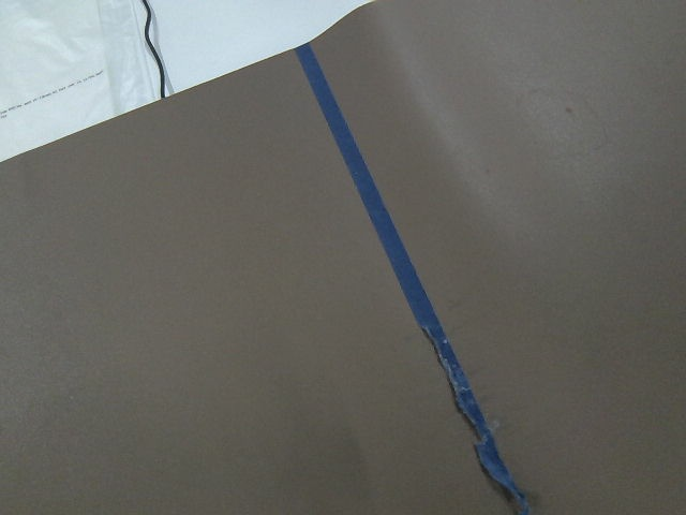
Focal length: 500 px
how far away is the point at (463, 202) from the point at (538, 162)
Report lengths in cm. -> Just about 4.7 cm.
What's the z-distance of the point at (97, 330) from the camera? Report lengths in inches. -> The point at (97, 330) sits about 10.6 in away.
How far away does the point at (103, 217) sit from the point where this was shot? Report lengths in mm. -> 296 mm or so.
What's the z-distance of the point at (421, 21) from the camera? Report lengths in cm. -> Depth: 31.9 cm.
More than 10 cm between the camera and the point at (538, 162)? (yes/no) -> yes
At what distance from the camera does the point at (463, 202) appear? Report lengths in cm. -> It's about 26.8 cm away.
